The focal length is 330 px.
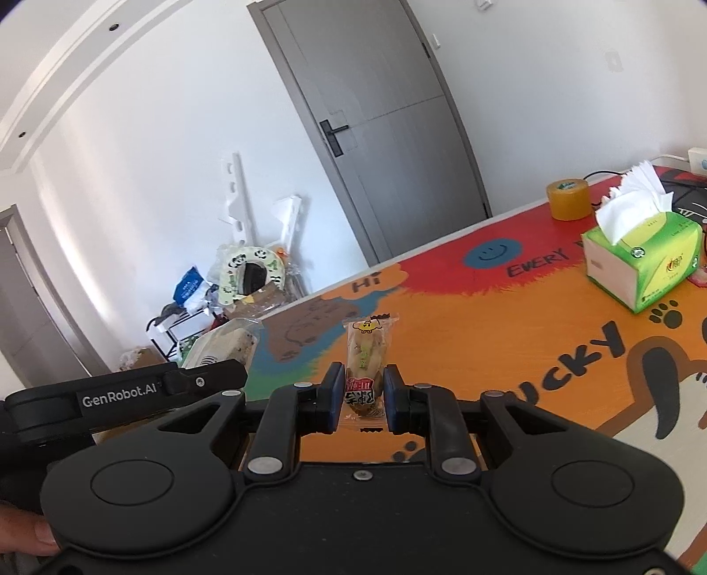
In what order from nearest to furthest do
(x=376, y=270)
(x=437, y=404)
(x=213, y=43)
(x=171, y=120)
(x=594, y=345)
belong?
(x=437, y=404)
(x=594, y=345)
(x=376, y=270)
(x=213, y=43)
(x=171, y=120)

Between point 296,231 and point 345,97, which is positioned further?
point 296,231

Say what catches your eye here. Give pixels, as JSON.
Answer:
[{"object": "small clear-wrapped snack", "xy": [366, 354]}]

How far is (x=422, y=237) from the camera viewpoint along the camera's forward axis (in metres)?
2.027

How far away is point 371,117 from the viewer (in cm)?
169.8

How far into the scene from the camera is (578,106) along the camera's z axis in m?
0.711

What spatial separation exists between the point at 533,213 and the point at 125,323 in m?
2.759

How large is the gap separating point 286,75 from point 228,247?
1038 mm

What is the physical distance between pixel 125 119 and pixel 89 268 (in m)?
1.175

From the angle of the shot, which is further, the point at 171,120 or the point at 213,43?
the point at 171,120

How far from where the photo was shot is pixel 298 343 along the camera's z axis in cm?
48.6

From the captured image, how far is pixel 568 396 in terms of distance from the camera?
22.4cm

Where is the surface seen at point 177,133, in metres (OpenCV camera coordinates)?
(-1.131, -0.972, 1.615)

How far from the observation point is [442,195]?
1.922 meters

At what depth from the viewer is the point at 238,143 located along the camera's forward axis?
5.552ft

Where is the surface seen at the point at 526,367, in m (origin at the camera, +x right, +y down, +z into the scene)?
(0.149, 0.068, 0.271)

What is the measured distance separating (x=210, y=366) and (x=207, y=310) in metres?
1.766

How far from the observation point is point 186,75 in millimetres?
1464
